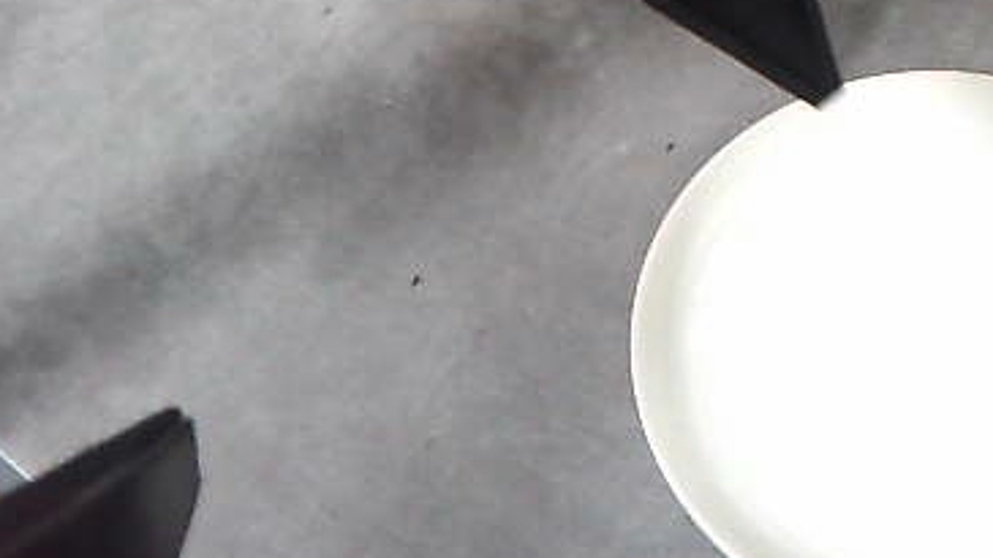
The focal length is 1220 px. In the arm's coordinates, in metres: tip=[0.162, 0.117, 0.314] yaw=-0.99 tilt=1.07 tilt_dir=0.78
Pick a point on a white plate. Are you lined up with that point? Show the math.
White plate: at (953, 349)
Where the gripper would land if it went straight down: below the image
Error right in the image ≈ 0.013 m
Error up in the image ≈ 0.155 m
Image right, in the arm's axes = (cos(yaw), sin(yaw)) = (cos(-0.99), sin(-0.99)) = (0.549, -0.836)
Image up, in the arm's axes = (-sin(yaw), cos(yaw)) = (0.836, 0.549)
Move = error right × image right + error up × image up = 0.013 × (0.549, -0.836) + 0.155 × (0.836, 0.549) = (0.137, 0.074) m
Goal = tip + move = (0.162, 0.117) + (0.137, 0.074) = (0.299, 0.191) m
Distance to move = √(0.137² + 0.074²) = 0.156 m
Lined up (within 0.02 m)? 0.156 ≥ 0.02, so no
